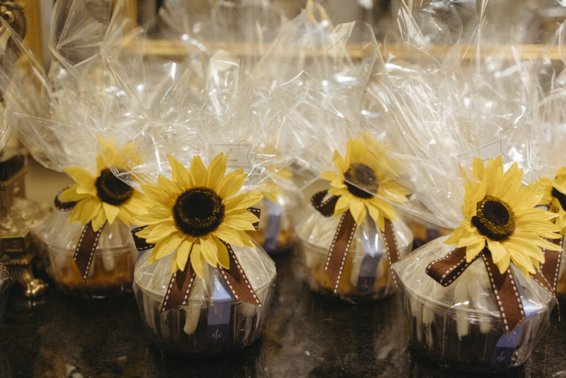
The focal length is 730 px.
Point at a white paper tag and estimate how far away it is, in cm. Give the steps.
Pixel: (486, 153)
Edge pixels: (458, 158), (502, 150)
Size in pixels = sqrt((502 - 458)^2 + (158 - 150)^2) = 45 px
Real size: about 3.8 cm
Depth = focal length * real size / size in pixels = 730 * 3.8 / 45 = 61.6 cm
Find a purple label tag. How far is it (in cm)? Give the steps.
Pixel: (513, 336)
Edge pixels: (497, 365), (528, 300)
Size in pixels = sqrt((528 - 497)^2 + (365 - 300)^2) = 72 px
Real size: about 5.7 cm
Depth = focal length * real size / size in pixels = 730 * 5.7 / 72 = 57.8 cm
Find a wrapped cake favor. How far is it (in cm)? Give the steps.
Pixel: (202, 262)
Edge pixels: (196, 157), (208, 354)
Size in pixels = sqrt((208 - 196)^2 + (354 - 157)^2) = 197 px
Real size: about 15.5 cm
Depth = focal length * real size / size in pixels = 730 * 15.5 / 197 = 57.4 cm
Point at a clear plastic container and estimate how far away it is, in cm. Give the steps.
Pixel: (464, 312)
Edge pixels: (398, 283), (536, 343)
Size in pixels = sqrt((536 - 398)^2 + (343 - 283)^2) = 150 px
Real size: about 11.9 cm
Depth = focal length * real size / size in pixels = 730 * 11.9 / 150 = 57.9 cm
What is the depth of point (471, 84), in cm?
68.3
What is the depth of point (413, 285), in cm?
59.2
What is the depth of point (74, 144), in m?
0.683
